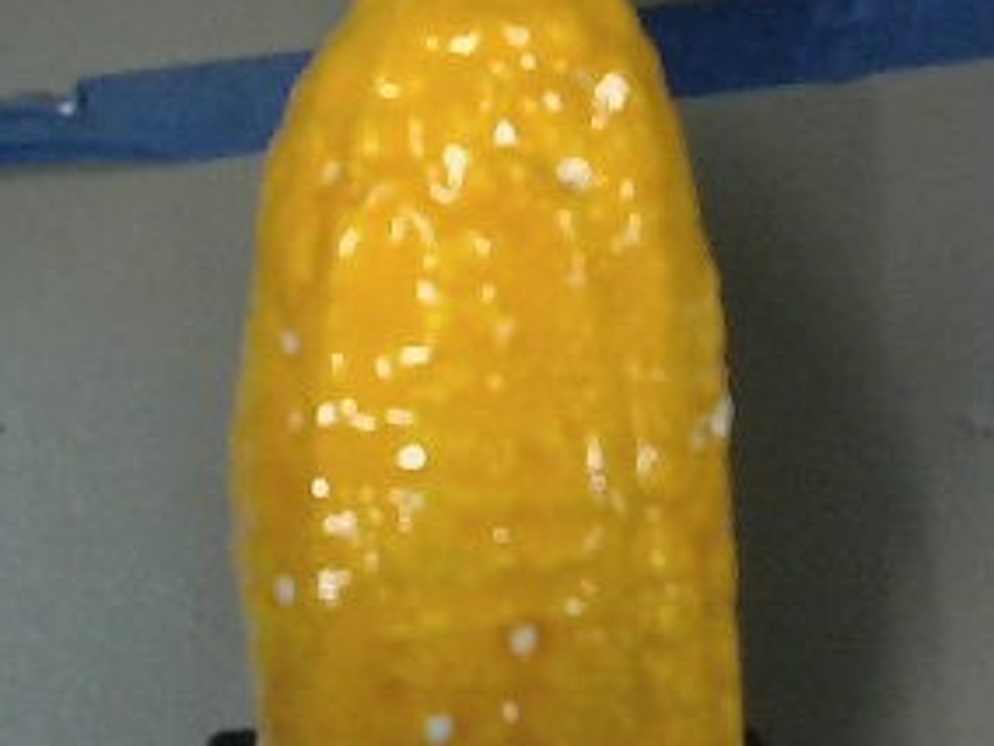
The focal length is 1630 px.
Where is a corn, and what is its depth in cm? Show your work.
Location: (495, 523)
Edges: (235, 499), (728, 477)
Span in pixels = sqrt((728 - 235)^2 + (499 - 477)^2) = 493 px
Physical span: about 4.1 cm
Depth = focal length * physical span / span in pixels = 1630 * 4.1 / 493 = 13.6 cm
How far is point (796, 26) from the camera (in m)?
0.17
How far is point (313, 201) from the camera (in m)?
0.13
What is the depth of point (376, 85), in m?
0.13
